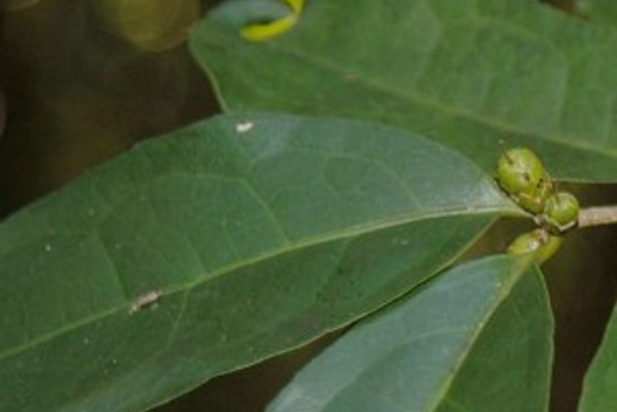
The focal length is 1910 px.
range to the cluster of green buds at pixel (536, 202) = 23.5 centimetres
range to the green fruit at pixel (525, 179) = 23.5 centimetres
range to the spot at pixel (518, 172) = 23.5 centimetres
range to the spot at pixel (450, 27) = 26.1 centimetres
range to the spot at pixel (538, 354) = 21.8 centimetres
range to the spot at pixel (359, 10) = 27.2 centimetres
